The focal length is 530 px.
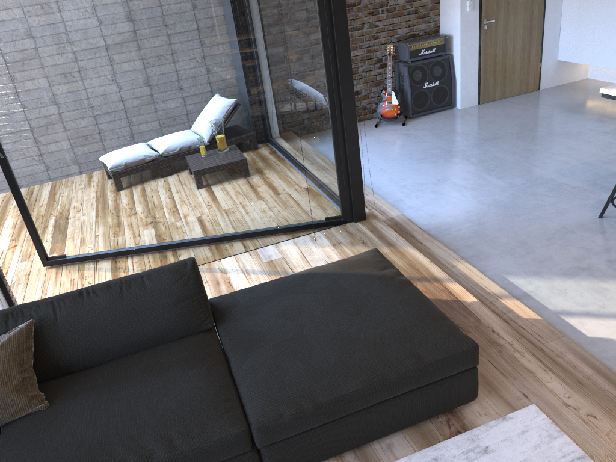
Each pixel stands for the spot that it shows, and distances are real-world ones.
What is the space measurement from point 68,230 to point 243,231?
135 cm

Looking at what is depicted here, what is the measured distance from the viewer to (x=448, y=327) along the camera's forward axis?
2344 mm

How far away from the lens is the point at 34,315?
92.1 inches

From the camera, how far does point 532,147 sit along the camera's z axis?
18.3 ft

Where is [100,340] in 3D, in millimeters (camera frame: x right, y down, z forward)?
(-933, 453, 2394)

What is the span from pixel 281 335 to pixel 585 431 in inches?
52.3

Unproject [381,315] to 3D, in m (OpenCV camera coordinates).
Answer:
(0.34, 0.35, 2.45)

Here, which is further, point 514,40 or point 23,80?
point 514,40

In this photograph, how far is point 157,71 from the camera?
3606 mm

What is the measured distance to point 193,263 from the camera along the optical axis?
2.51m

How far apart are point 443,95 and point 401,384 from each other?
5.67 metres

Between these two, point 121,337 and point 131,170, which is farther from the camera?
point 131,170

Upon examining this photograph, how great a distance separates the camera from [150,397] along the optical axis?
217 cm

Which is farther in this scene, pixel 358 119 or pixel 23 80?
pixel 358 119

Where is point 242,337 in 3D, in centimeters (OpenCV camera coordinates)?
(-31, 46, 247)

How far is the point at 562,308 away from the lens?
3225 millimetres

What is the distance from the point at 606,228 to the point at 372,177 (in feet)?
7.29

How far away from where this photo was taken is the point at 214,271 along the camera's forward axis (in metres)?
3.78

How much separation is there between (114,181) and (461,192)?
2962 mm

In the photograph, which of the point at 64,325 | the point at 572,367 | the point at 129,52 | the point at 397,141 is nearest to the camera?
the point at 64,325

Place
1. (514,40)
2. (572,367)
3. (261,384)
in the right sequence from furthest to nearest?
(514,40), (572,367), (261,384)

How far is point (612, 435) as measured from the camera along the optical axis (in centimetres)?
217

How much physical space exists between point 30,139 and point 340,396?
2.99 meters
